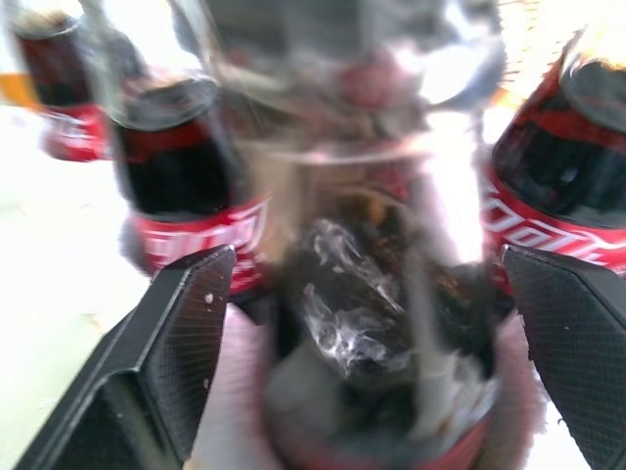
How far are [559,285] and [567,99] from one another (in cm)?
5.5

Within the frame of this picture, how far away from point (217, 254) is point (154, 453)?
0.043 meters

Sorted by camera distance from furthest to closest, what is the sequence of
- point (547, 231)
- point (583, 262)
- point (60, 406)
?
point (547, 231) → point (583, 262) → point (60, 406)

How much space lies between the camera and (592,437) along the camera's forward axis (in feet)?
0.215

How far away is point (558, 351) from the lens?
0.248 feet

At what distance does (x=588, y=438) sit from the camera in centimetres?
6.6

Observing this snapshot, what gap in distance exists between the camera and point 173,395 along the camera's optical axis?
0.063 m

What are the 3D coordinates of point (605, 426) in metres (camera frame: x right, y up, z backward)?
(0.050, -0.032, -0.065)

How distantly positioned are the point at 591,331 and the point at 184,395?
72 mm

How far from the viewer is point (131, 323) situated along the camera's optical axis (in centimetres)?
6.1

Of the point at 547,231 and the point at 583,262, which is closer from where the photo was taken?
the point at 583,262

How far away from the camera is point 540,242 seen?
0.366ft

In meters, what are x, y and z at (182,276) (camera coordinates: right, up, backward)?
(-0.023, -0.008, -0.071)

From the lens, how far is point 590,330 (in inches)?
2.66

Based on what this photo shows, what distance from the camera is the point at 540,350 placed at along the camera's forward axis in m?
0.082

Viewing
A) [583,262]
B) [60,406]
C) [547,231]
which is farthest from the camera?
[547,231]

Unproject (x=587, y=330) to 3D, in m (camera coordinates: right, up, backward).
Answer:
(0.049, -0.017, -0.068)

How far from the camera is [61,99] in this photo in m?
0.155

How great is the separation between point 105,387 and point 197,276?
1.03 inches

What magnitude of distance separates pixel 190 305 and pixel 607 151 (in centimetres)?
10.3
